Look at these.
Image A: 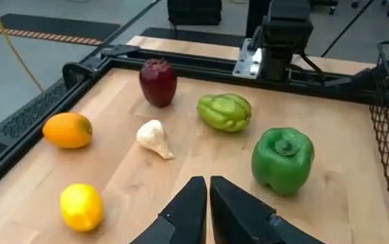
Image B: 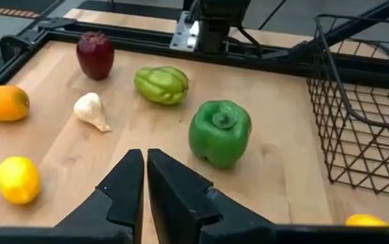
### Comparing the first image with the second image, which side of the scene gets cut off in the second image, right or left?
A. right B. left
B

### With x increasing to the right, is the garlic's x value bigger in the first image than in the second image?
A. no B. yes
B

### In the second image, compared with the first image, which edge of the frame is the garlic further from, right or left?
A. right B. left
A

